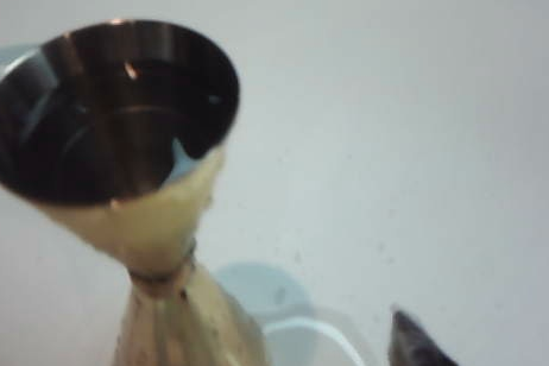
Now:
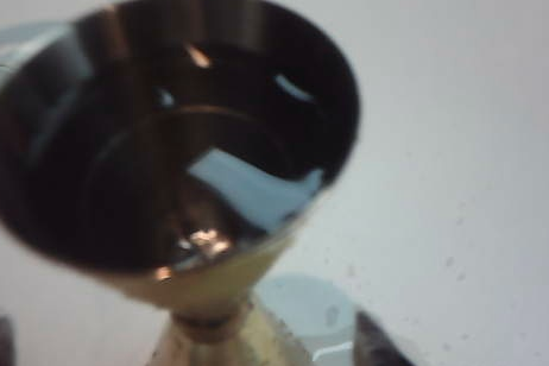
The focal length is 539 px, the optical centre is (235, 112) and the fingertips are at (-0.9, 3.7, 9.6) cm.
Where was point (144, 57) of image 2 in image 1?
[95, 71]
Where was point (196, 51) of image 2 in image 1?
[130, 67]
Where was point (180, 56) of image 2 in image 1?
[120, 70]
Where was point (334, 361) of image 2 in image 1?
[283, 336]
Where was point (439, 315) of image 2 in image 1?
[371, 292]
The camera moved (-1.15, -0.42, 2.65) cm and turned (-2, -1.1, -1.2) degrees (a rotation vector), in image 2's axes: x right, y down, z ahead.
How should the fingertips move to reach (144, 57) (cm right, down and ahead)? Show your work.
Same point in image 1: (95, 71)
Lens distortion: small
Without the rotation = (95, 71) rotated by (2, 1.1, 1.2) degrees = (107, 49)
Shift in x = 107 − 144 = -37 px
Pixels from centre = 107 − 235 = -128 px
Depth = (focal length × move right − pixels from centre × move ahead) / shift = (539 × (-1.15) − (-128) × 2.65) / (-37) = (-619.85 − (-339.2)) / (-37) = -280.65 / (-37) = 7.6 cm
Right of the camera = (x − centre x) × depth / focal length = (144 − 235) × 7.6 / 539 = -1.3 cm
Down from the camera = (y − centre y) × depth / focal length = (57 − 112) × 7.6 / 539 = -0.8 cm
From the fingertips = (right, down, depth) − fingertips = (-1.3, -0.8, 7.6) − (-0.9, 3.7, 9.6) = (-0.4, -4.5, -2.0) cm
Between the fingers? no
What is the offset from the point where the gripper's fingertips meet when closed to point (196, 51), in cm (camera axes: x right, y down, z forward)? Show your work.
Same point in image 1: (130, 67)
Lens distortion: small
Without the rotation = (130, 67) rotated by (2, 1.1, 1.2) degrees = (142, 46)
Shift in x = 142 − 196 = -54 px
Pixels from centre = 142 − 235 = -93 px
Depth = (focal length × move right − pixels from centre × move ahead) / shift = (539 × (-1.15) − (-93) × 2.65) / (-54) = (-619.85 − (-246.45)) / (-54) = -373.4 / (-54) = 6.9 cm
Right of the camera = (x − centre x) × depth / focal length = (196 − 235) × 6.9 / 539 = -0.5 cm
Down from the camera = (y − centre y) × depth / focal length = (51 − 112) × 6.9 / 539 = -0.8 cm
From the fingertips = (right, down, depth) − fingertips = (-0.5, -0.8, 6.9) − (-0.9, 3.7, 9.6) = (0.4, -4.5, -2.7) cm
Between the fingers? no
